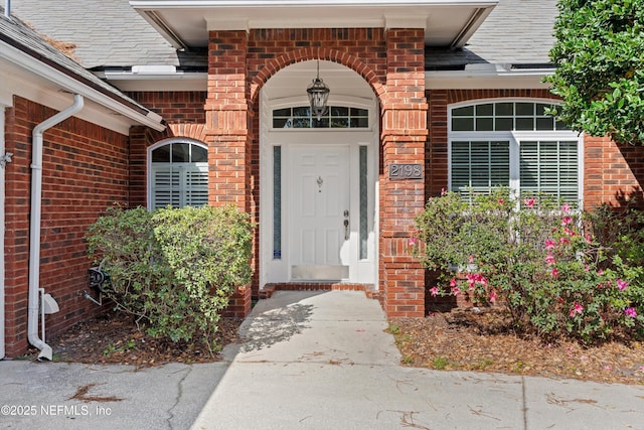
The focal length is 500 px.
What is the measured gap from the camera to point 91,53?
7480 millimetres

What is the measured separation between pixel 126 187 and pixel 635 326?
6718mm

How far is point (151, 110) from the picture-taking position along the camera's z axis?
7242mm

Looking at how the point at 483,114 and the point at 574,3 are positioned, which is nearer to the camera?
the point at 574,3

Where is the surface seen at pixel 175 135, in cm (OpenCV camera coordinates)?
(-212, -115, 730)

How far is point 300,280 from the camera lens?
8.35 m

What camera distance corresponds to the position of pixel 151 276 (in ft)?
16.4

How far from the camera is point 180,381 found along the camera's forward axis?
14.4 feet

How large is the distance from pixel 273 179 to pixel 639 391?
5.78 metres

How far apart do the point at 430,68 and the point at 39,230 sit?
508 centimetres

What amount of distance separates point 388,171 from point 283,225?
8.79ft

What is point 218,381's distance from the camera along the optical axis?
14.4ft

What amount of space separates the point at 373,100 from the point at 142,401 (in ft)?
18.7

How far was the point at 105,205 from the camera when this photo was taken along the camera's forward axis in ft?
22.1

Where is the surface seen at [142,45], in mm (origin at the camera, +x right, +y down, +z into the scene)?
(-2741, -2580, 7695)

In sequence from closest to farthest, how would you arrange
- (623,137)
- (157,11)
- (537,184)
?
(623,137), (157,11), (537,184)

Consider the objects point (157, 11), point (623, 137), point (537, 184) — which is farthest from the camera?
point (537, 184)

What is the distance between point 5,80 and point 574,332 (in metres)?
6.14

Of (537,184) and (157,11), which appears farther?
(537,184)

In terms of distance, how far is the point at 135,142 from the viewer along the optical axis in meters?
7.35

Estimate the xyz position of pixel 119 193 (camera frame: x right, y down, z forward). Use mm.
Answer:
(-2874, -300, 7148)

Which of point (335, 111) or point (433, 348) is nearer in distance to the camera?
point (433, 348)

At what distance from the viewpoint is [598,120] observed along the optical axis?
4738mm
